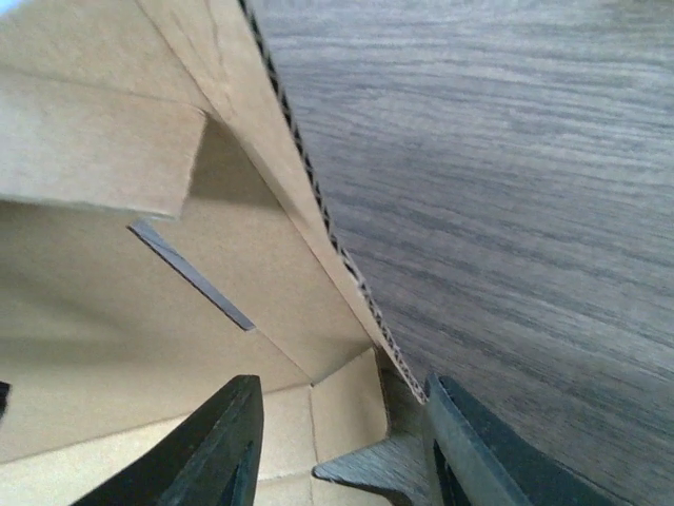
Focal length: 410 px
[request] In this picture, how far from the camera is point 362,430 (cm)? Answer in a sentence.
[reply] Relative to the camera, point 362,430 sits at a depth of 13.7 centimeters.
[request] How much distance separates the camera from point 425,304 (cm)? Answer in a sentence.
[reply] In this image, the depth of point 425,304 is roughly 15.1 centimeters.
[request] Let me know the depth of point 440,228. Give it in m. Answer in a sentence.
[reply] The range from the camera to point 440,228 is 0.163 meters.
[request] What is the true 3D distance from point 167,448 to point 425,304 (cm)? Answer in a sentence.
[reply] Measured in 3D, the distance from point 167,448 to point 425,304 is 10.7 centimeters.
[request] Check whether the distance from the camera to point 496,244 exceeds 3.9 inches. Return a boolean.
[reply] True
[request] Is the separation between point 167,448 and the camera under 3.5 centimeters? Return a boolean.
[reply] False
